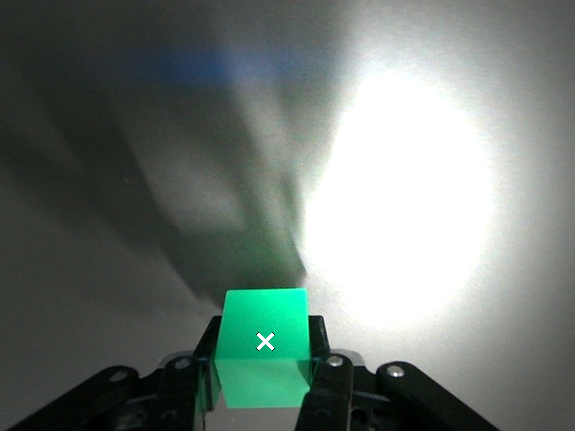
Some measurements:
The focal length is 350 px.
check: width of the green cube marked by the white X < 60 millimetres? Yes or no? Yes.
